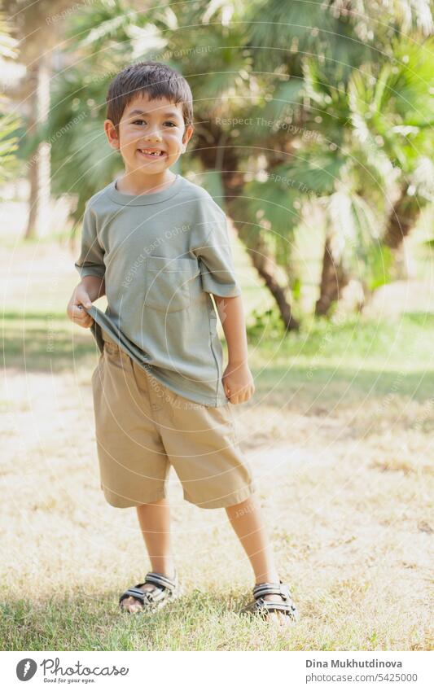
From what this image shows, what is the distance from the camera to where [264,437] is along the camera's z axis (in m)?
4.08

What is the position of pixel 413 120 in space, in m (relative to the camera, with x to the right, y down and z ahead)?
(1.35, -1.55, 5.53)

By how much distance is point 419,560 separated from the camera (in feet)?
8.43

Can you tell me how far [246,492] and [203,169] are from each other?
468cm

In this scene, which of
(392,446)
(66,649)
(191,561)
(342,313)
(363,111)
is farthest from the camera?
(342,313)

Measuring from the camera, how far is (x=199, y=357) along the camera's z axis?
213 centimetres

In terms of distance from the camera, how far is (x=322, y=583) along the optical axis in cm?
242

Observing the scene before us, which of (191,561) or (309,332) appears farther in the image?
(309,332)

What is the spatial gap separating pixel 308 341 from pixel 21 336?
284 centimetres

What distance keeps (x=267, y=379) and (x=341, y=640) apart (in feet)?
10.3

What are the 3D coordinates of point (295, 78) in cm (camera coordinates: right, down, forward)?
(56, -190, 573)

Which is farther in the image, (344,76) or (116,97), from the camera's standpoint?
(344,76)

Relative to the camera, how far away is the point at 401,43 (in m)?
5.79

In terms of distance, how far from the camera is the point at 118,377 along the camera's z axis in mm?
2152

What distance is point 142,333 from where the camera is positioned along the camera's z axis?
82.5 inches

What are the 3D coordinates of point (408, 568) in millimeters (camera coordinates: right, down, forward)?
(599, 699, 2520)

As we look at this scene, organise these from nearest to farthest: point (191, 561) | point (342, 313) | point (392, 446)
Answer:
point (191, 561), point (392, 446), point (342, 313)

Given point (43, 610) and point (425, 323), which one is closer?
point (43, 610)

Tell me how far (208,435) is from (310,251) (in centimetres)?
708

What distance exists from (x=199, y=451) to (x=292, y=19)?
4186mm

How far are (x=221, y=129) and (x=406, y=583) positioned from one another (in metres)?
4.59

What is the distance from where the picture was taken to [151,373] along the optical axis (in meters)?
2.11

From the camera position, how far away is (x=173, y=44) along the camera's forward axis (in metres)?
5.95
